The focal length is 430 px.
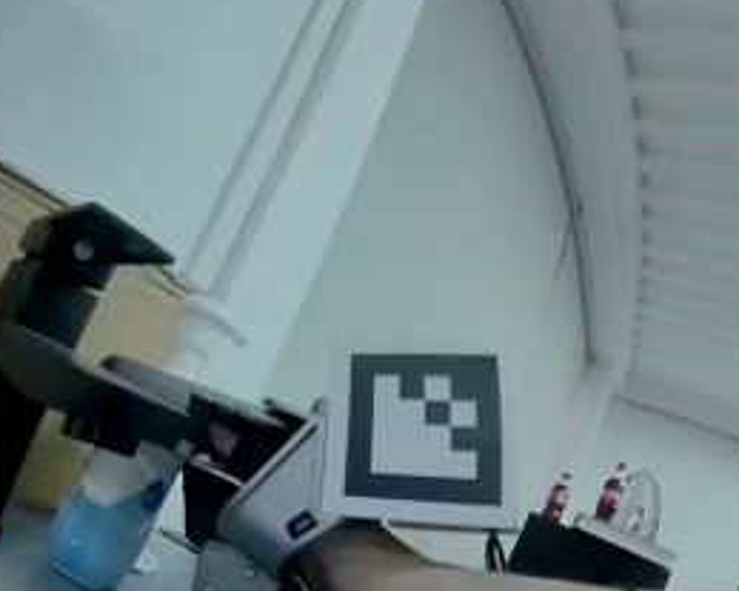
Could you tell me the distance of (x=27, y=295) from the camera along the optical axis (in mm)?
156

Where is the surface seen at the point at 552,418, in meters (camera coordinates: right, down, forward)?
(1.251, 0.749, 2.975)

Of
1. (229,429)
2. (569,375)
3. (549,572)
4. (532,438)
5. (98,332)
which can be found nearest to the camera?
(229,429)

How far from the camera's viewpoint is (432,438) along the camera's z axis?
141 millimetres

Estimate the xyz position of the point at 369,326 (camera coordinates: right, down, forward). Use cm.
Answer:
(0.1, 6.7, 97.8)

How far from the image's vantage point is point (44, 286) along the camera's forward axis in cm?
16.2

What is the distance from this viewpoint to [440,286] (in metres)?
1.243

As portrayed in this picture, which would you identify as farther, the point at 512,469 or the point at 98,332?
the point at 98,332

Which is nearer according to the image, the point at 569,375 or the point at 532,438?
the point at 532,438

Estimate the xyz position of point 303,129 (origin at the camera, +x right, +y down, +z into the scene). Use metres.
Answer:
(-0.055, -0.161, 0.429)

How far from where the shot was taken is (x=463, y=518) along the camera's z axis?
0.128 metres

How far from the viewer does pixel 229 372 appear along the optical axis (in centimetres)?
36.4

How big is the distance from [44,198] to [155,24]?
19.4cm

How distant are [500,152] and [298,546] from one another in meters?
1.567

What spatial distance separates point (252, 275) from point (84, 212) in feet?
0.782

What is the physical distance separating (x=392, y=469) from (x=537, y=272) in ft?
6.655

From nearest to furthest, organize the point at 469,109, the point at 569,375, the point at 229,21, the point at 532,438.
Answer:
the point at 229,21
the point at 469,109
the point at 532,438
the point at 569,375

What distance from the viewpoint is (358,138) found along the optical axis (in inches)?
19.49

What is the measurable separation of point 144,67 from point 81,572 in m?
0.370

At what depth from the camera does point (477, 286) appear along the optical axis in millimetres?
1459

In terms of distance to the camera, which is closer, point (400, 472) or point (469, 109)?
point (400, 472)

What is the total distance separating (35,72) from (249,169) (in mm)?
198

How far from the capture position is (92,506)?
15.8cm
